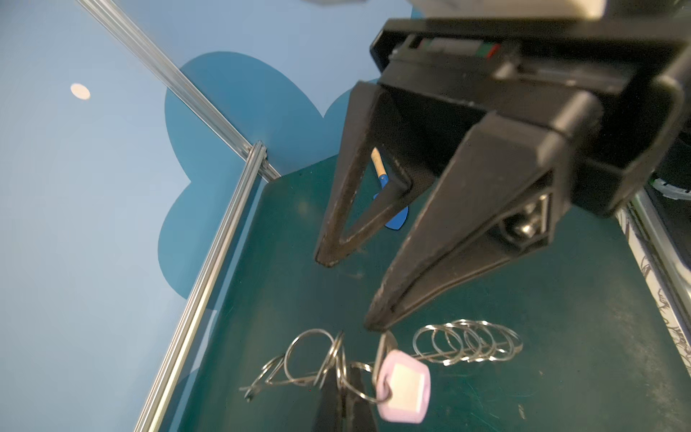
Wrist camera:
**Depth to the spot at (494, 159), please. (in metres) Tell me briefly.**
It's 0.072m away.

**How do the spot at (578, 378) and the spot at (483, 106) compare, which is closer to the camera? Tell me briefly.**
The spot at (483, 106) is in front.

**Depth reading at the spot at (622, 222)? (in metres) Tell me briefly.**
The depth is 0.278m.

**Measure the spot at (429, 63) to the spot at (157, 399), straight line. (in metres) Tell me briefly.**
Best guess: 0.583m.

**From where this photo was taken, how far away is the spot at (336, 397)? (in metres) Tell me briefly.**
Estimated at 0.076m.

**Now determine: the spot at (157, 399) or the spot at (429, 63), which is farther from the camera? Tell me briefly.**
the spot at (157, 399)

